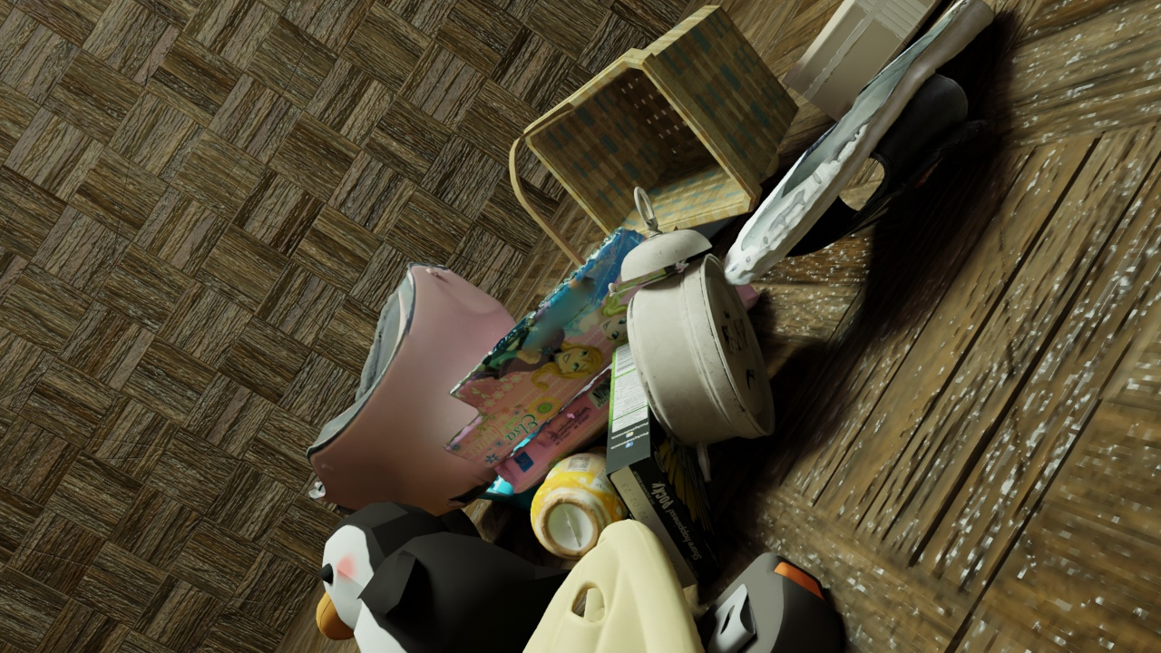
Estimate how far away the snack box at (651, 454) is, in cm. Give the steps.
Opposite edges: (622, 346), (704, 585)
Actual size: about 14.7 cm
Size in the image = sqrt((704 - 622)^2 + (585 - 346)^2) = 253 px
Focal length: about 830 px
Depth = focal length * actual size / size in the image = 830 * 14.7 / 253 = 48.2 cm
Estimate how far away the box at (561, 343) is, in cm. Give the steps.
Opposite edges: (643, 235), (460, 458)
Actual size: about 20.5 cm
Size in the image = sqrt((643 - 460)^2 + (458 - 235)^2) = 288 px
Depth = focal length * actual size / size in the image = 830 * 20.5 / 288 = 59.1 cm
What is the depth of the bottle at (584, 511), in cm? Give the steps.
Opposite edges: (531, 528), (605, 460)
Actual size: about 7.2 cm
Size in the image = sqrt((605 - 531)^2 + (528 - 460)^2) = 100 px
Depth = focal length * actual size / size in the image = 830 * 7.2 / 100 = 59.8 cm
